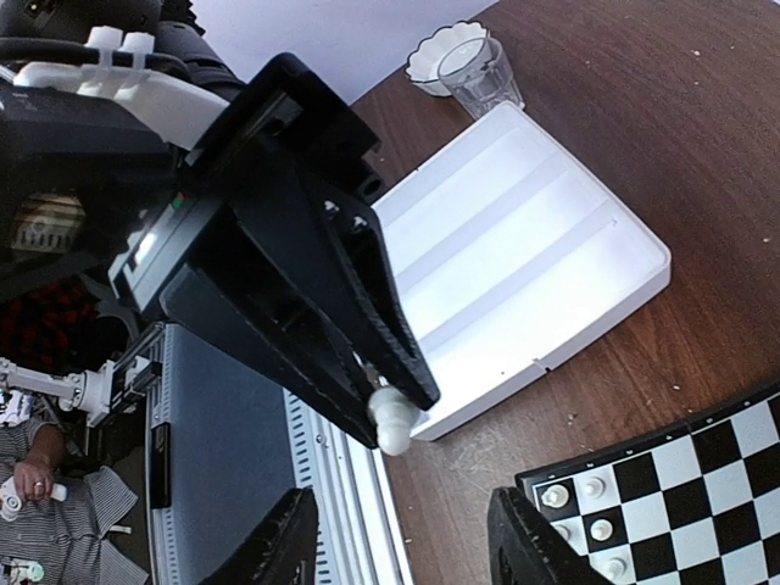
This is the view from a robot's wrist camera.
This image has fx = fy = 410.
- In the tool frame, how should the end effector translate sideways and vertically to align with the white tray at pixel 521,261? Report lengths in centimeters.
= 11.7 to the right, 4.3 down
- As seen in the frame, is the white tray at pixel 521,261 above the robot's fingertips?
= yes
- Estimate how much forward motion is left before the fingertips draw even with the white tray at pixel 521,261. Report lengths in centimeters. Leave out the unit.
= 30.2
